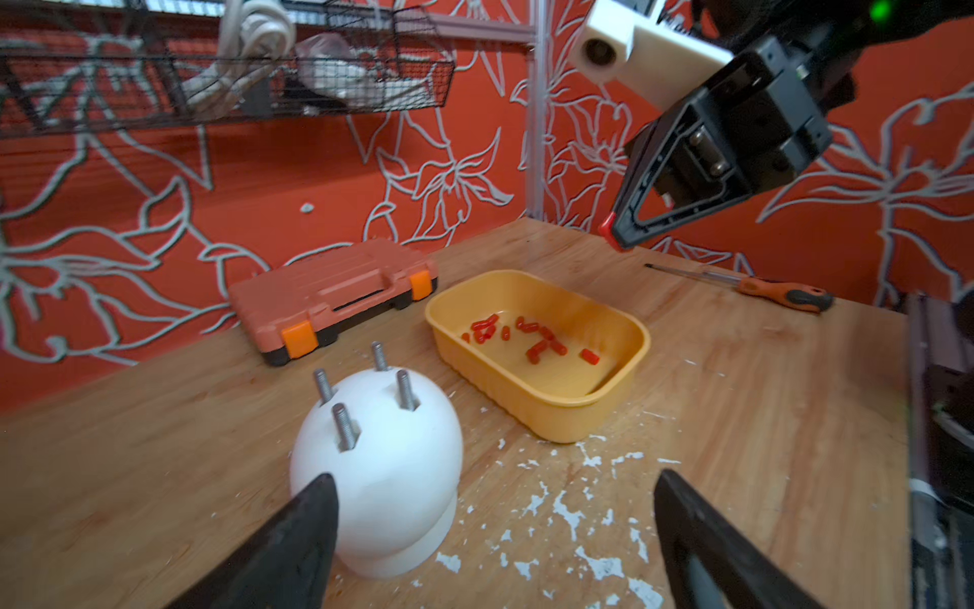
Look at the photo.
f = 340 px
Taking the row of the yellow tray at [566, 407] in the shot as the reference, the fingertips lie below it.
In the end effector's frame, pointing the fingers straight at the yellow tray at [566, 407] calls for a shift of 6.1 cm right and 11.8 cm down.
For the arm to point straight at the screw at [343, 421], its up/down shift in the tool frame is 6.0 cm down.
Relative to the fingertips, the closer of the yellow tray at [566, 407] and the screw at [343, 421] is the screw.
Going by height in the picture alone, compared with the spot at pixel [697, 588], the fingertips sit higher.
